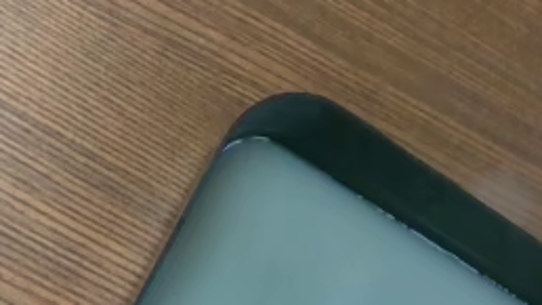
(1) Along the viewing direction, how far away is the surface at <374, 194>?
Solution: approx. 24.3 centimeters
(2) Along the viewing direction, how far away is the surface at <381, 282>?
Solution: approx. 24.8 centimeters
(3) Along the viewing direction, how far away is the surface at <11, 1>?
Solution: approx. 21.4 centimeters
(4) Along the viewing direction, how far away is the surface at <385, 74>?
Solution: approx. 26.2 centimeters
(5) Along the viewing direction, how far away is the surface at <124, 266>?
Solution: approx. 21.8 centimeters
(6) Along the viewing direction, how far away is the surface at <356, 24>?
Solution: approx. 26.0 centimeters
